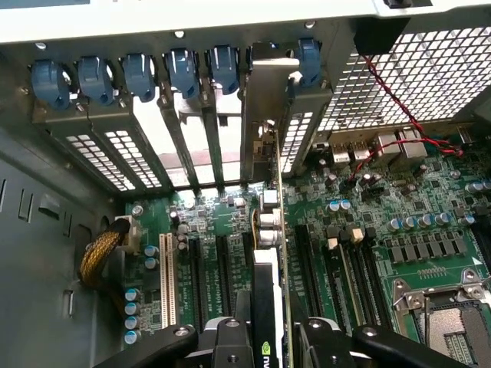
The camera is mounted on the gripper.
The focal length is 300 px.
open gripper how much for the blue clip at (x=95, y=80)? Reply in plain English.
That'd be about 1.3 cm.
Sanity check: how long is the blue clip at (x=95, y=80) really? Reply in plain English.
Roughly 2.0 cm.
